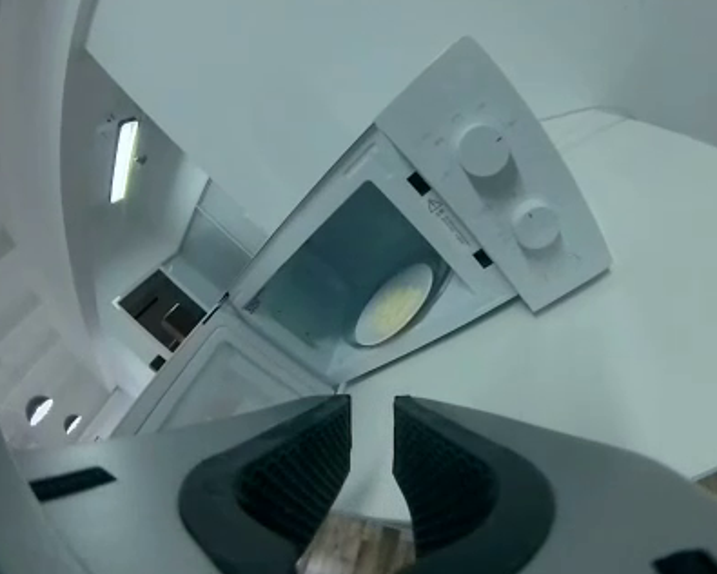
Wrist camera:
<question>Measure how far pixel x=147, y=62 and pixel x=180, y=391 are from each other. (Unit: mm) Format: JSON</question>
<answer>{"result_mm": 957}</answer>
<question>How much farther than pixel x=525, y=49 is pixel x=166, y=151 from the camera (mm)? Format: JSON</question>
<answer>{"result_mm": 2401}</answer>
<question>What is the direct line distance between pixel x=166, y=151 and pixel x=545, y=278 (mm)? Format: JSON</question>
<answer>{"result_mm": 3964}</answer>
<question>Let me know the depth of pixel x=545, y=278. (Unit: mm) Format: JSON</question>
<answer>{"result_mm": 239}</answer>
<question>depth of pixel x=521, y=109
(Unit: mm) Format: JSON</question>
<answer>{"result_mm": 161}</answer>
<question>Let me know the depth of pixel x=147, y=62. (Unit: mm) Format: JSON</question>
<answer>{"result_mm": 575}</answer>
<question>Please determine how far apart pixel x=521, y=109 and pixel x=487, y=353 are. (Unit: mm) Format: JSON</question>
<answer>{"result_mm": 257}</answer>
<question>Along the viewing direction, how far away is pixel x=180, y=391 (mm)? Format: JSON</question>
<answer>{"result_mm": 319}</answer>
